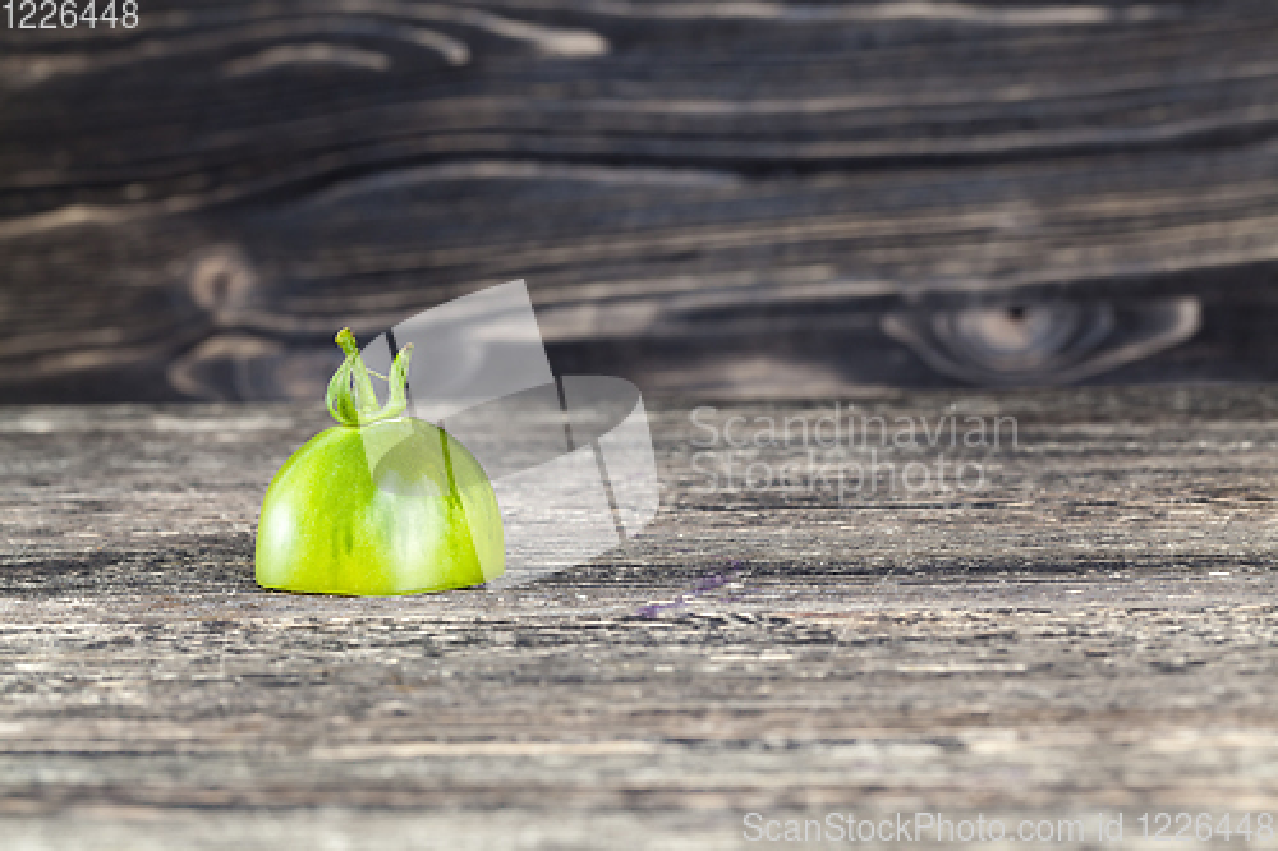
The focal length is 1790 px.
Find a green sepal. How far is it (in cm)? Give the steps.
Pixel: (359, 387)
Endpoints: (328, 407), (410, 359)
Size in the image = sqrt((410 - 328)^2 + (407 - 359)^2) = 95 px
Real size: about 2.3 cm
Distance from the camera = focal length * real size / size in the image = 1790 * 2.3 / 95 = 43.3 cm
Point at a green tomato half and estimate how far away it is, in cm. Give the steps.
Pixel: (379, 509)
Endpoints: (261, 514), (497, 504)
Size in the image = sqrt((497 - 261)^2 + (514 - 504)^2) = 236 px
Real size: about 5.4 cm
Distance from the camera = focal length * real size / size in the image = 1790 * 5.4 / 236 = 41.0 cm
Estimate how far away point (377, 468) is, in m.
0.409
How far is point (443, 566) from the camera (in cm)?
41.1
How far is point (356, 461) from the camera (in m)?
0.411
